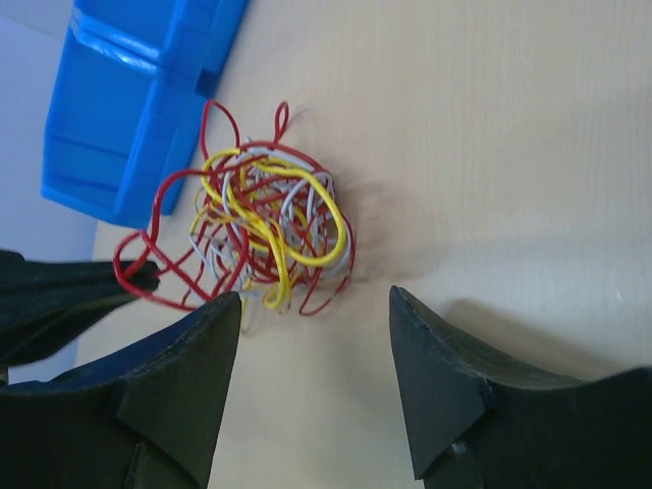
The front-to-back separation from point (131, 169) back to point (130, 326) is 0.121 meters.
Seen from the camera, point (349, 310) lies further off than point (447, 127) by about 0.027 meters.
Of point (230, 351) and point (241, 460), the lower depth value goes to point (230, 351).
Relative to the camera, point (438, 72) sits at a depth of 0.177 meters.
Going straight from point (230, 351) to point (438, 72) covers 0.145 meters.
